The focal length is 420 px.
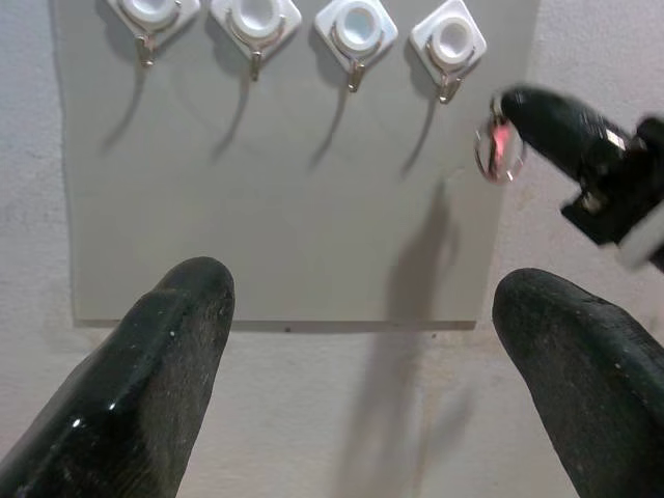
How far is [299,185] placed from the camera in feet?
0.927

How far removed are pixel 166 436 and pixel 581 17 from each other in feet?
1.174

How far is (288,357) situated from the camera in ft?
1.037

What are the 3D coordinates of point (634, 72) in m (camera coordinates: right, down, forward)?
(0.220, -0.129, 0.313)

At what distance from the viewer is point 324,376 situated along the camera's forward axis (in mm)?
326

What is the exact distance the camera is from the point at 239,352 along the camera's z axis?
308 millimetres

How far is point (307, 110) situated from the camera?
272 mm

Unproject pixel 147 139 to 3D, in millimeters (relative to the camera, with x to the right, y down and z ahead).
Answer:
(-117, -66, 259)

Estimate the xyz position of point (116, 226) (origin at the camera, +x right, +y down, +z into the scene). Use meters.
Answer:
(-0.141, -0.013, 0.270)

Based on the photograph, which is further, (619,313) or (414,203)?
(414,203)

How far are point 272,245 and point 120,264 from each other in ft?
0.325

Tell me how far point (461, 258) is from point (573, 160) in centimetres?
12.7

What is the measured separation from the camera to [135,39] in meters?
0.245

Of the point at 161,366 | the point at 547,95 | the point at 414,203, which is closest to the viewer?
the point at 161,366

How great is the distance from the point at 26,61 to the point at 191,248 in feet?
0.455

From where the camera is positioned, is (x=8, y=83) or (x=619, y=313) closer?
(x=619, y=313)

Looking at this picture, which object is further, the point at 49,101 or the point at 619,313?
the point at 49,101

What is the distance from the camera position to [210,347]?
0.086 metres

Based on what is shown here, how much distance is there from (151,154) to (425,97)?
0.181m

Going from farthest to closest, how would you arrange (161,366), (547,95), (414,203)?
(414,203), (547,95), (161,366)

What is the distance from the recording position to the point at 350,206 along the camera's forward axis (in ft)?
0.960

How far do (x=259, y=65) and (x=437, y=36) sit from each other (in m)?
0.114

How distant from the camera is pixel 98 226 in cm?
26.8
